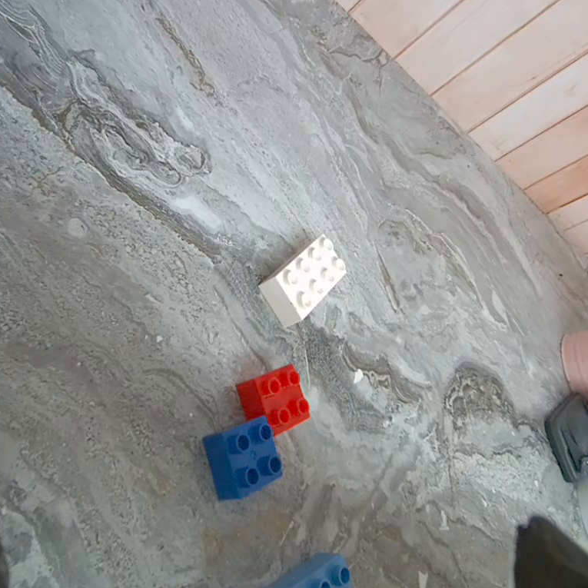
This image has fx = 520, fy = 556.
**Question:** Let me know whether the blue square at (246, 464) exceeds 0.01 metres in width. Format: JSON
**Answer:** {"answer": true}

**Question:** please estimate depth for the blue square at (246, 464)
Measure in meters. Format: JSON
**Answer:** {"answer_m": 0.265}

